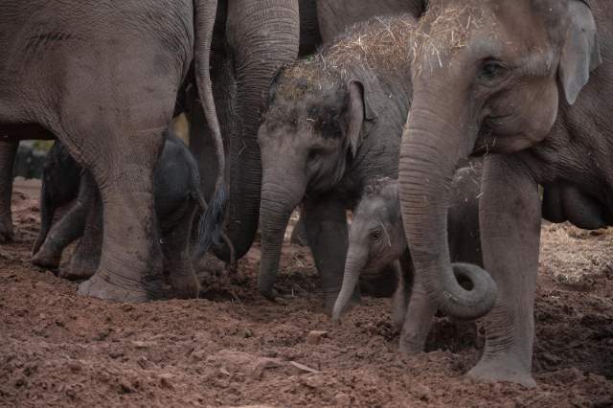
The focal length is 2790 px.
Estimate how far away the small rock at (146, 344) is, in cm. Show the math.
Opposite edges: (132, 344), (157, 344)
True span ≈ 10.9 cm
Span in pixels = 157 − 132 = 25 px
Distance from the camera = focal length × true span ÷ span in pixels = 2790 × 10.9 ÷ 25 = 1216.4 cm
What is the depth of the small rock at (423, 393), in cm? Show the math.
Opposite edges: (412, 391), (431, 391)
True span ≈ 7.4 cm
Span in pixels = 431 − 412 = 19 px
Distance from the camera = focal length × true span ÷ span in pixels = 2790 × 7.4 ÷ 19 = 1086.6 cm
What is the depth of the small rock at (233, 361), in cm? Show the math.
Opposite edges: (206, 357), (252, 365)
True span ≈ 19.5 cm
Span in pixels = √((252 − 206)² + (365 − 357)²) = 47 px
Distance from the camera = focal length × true span ÷ span in pixels = 2790 × 19.5 ÷ 47 = 1157.6 cm
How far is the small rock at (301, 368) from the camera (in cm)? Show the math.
Opposite edges: (288, 362), (317, 373)
True span ≈ 12.7 cm
Span in pixels = √((317 − 288)² + (373 − 362)²) = 31 px
Distance from the camera = focal length × true span ÷ span in pixels = 2790 × 12.7 ÷ 31 = 1143.0 cm
